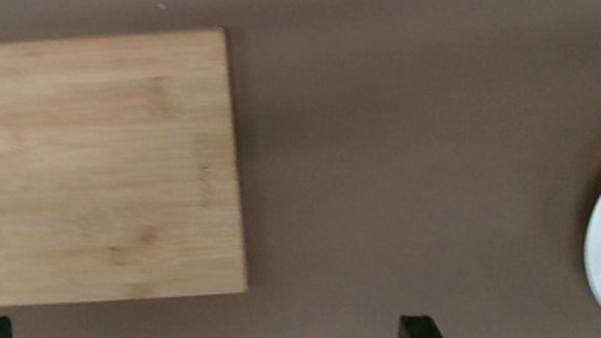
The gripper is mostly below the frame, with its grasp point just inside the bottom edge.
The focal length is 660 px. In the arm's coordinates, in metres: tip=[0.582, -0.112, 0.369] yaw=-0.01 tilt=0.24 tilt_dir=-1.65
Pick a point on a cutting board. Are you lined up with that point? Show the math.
Cutting board: pixel (98, 136)
Where the gripper would land: (242, 10)
Offset right in the image ≈ -0.120 m
Offset up in the image ≈ -0.099 m
Image right, in the arm's axes = (cos(yaw), sin(yaw)) = (cos(-0.01), sin(-0.01)) = (1.000, -0.010)
Image up, in the arm's axes = (-sin(yaw), cos(yaw)) = (0.010, 1.000)
Move = offset right × image right + offset up × image up = -0.120 × (1.000, -0.010) + (-0.099) × (0.010, 1.000) = (-0.121, -0.098) m
Target = tip + move = (0.582, -0.112) + (-0.121, -0.098) = (0.461, -0.210) m
Distance to move = √((-0.121)² + (-0.098)²) = 0.156 m
Lined up (within 0.02 m)? 0.156 ≥ 0.02, so no
